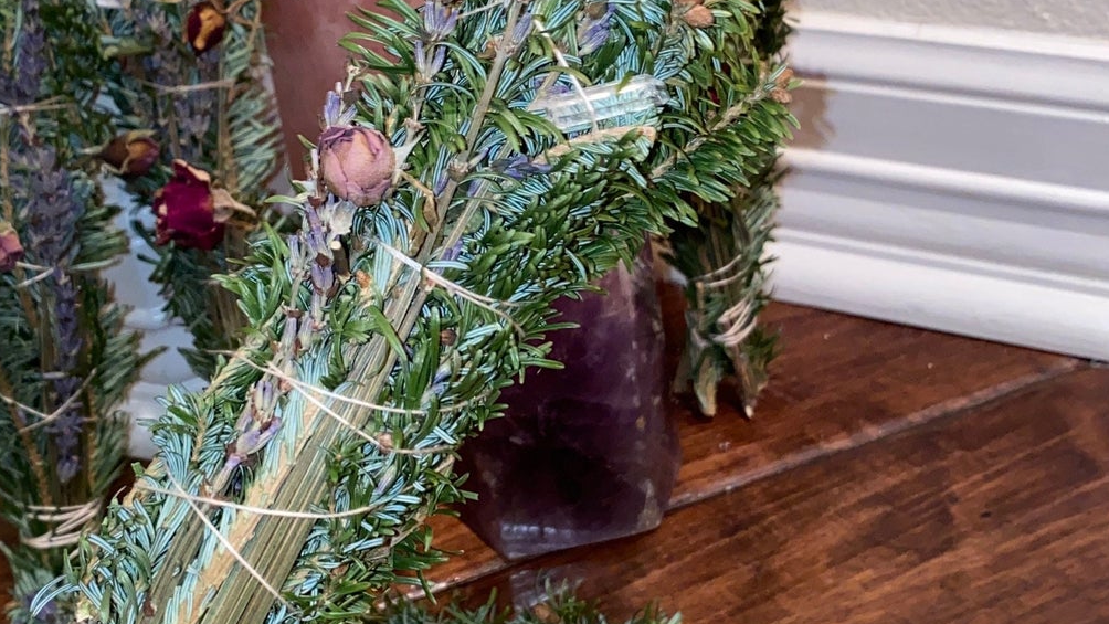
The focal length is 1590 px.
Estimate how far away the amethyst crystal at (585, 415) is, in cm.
77.0
